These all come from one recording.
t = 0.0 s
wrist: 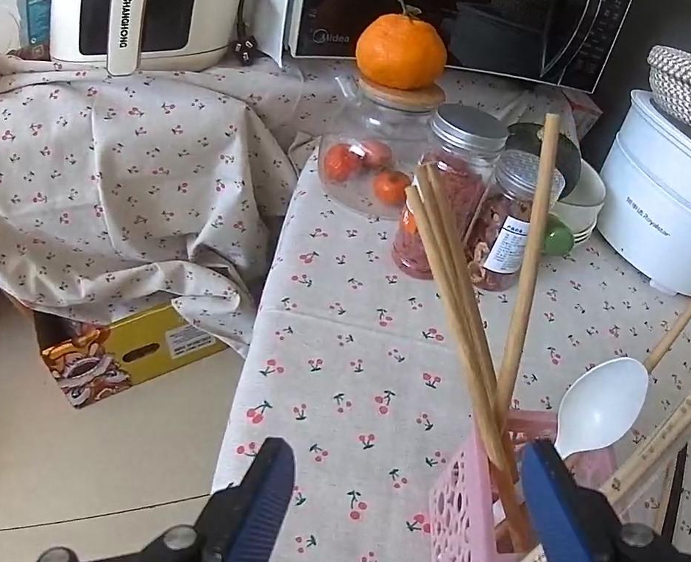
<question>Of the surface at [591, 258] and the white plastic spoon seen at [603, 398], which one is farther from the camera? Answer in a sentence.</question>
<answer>Measured from the camera, the farther of the white plastic spoon seen at [603, 398] and the surface at [591, 258] is the surface at [591, 258].</answer>
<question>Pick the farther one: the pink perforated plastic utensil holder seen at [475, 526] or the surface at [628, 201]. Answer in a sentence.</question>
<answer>Depth comparison of the pink perforated plastic utensil holder seen at [475, 526] and the surface at [628, 201]: the farther is the surface at [628, 201].</answer>
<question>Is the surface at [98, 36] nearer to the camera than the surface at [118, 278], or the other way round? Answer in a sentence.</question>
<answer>Checking the surface at [118, 278] against the surface at [98, 36], the one with less depth is the surface at [98, 36].</answer>
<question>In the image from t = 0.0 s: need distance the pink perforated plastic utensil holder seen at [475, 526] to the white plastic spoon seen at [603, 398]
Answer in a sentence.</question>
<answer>As the crow flies, the pink perforated plastic utensil holder seen at [475, 526] to the white plastic spoon seen at [603, 398] is 84 mm.</answer>
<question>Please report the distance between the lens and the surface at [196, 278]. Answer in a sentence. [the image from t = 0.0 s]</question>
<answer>Relative to the camera, the surface at [196, 278] sits at a depth of 568 mm.</answer>
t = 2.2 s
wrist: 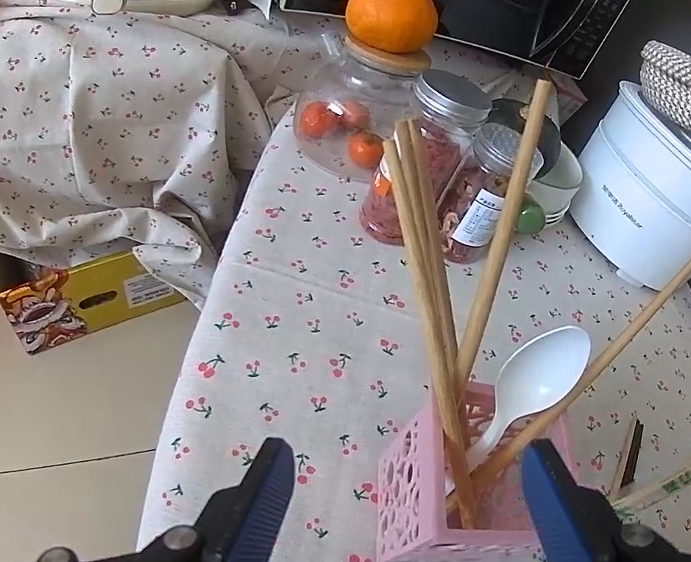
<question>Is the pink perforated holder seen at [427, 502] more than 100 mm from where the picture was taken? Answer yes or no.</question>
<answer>yes</answer>
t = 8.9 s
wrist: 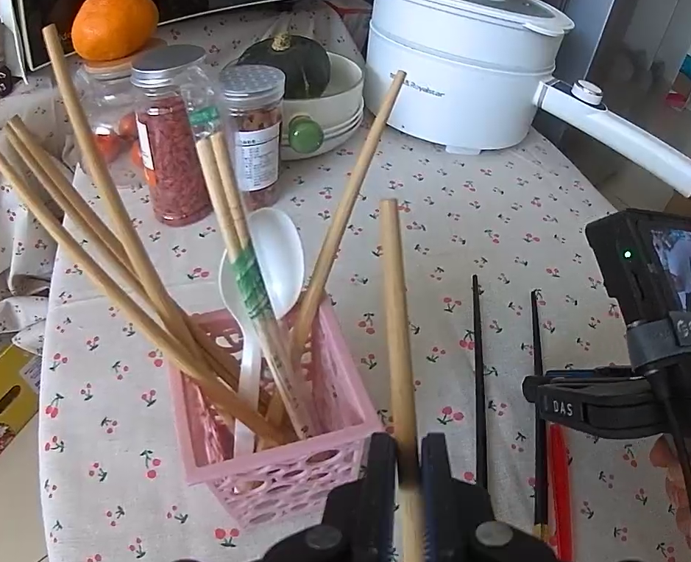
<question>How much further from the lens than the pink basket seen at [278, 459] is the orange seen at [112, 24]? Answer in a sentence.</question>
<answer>With the pink basket seen at [278, 459] set to zero depth, the orange seen at [112, 24] sits at 157 mm.</answer>
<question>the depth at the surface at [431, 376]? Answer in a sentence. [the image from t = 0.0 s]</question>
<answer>The z-distance from the camera to the surface at [431, 376] is 326 mm.</answer>
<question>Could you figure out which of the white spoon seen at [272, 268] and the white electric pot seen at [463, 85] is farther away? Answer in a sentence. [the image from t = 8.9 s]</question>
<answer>Of the white spoon seen at [272, 268] and the white electric pot seen at [463, 85], the one farther from the camera is the white electric pot.</answer>
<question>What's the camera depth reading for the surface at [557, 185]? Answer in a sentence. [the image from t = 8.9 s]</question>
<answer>Relative to the camera, the surface at [557, 185] sits at a depth of 483 mm.</answer>
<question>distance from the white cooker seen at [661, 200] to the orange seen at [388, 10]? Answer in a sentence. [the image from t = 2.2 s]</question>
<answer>The estimated distance from the orange seen at [388, 10] to the white cooker seen at [661, 200] is 332 mm.</answer>
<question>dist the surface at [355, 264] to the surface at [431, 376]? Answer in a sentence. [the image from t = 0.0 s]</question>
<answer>Going straight from the surface at [355, 264] to the surface at [431, 376] covers 125 mm.</answer>
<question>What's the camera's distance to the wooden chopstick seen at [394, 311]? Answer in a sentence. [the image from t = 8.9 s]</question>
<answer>Looking through the camera, the wooden chopstick seen at [394, 311] is about 150 mm away.</answer>
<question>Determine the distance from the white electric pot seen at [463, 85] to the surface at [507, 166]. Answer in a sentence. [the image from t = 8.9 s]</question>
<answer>The actual distance between the white electric pot seen at [463, 85] and the surface at [507, 166] is close to 119 mm.</answer>
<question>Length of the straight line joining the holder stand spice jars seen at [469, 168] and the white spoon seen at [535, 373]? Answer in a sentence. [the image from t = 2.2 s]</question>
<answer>The Euclidean distance from the holder stand spice jars seen at [469, 168] to the white spoon seen at [535, 373] measures 202 mm.</answer>
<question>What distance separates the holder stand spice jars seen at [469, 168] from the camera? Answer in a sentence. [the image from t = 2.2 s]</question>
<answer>The scene depth at the holder stand spice jars seen at [469, 168] is 342 mm.</answer>
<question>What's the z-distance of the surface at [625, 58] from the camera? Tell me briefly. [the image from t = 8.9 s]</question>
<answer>The surface at [625, 58] sits 608 mm from the camera.</answer>
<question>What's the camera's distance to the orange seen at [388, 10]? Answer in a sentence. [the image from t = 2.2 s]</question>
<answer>The orange seen at [388, 10] appears at a camera distance of 333 mm.</answer>
